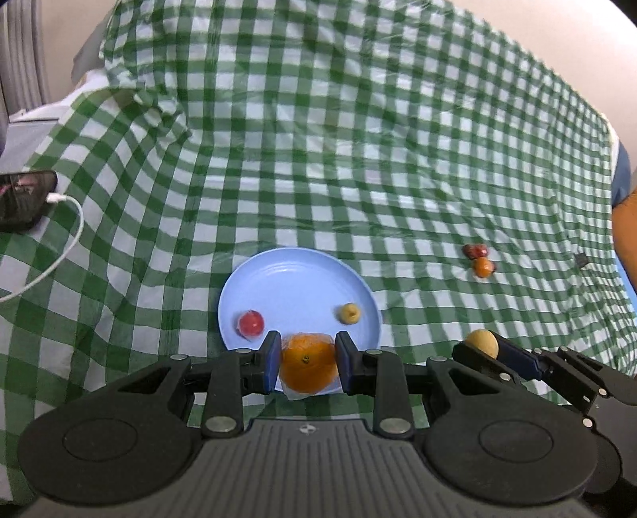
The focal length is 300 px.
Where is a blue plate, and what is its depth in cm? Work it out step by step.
Position in the image: (299, 288)
Edges: (219, 298), (374, 299)
Size in pixels = √((374 - 219)² + (299 - 298)²) = 155 px
Real size ≈ 19.8 cm
Depth = focal length · real size / size in pixels = 300 · 19.8 / 155 = 38.3 cm
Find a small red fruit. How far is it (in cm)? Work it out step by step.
Position in the image: (251, 324)
Edges: (237, 324), (264, 324)
Size in pixels = 264 - 237 = 27 px
Real size ≈ 3.1 cm
Depth = focal length · real size / size in pixels = 300 · 3.1 / 27 = 34.4 cm
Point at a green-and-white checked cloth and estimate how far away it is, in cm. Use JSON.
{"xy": [383, 135], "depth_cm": 57.3}
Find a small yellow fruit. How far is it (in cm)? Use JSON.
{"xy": [481, 338], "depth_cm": 17.9}
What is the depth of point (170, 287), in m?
0.35
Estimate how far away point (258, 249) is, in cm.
42.3
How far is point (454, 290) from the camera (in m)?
0.46
